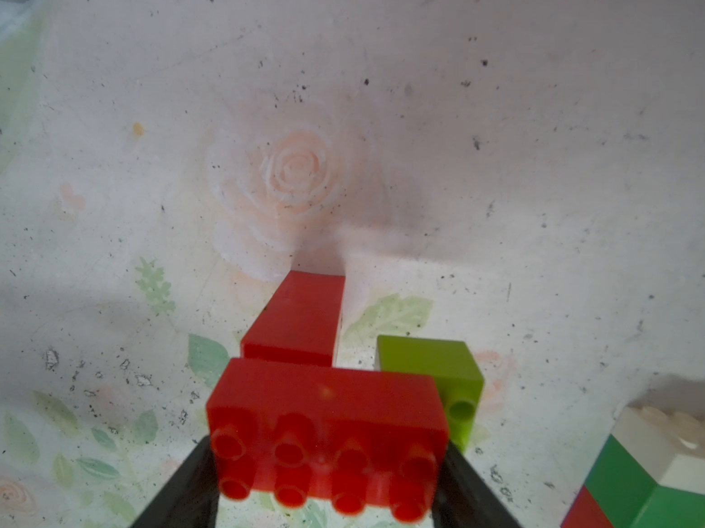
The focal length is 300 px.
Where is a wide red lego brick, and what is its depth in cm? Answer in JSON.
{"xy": [340, 435], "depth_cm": 8.0}
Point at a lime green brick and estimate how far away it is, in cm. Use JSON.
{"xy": [455, 360], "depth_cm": 10.8}
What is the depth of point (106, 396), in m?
0.222
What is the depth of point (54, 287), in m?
0.200
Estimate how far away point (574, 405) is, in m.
0.179
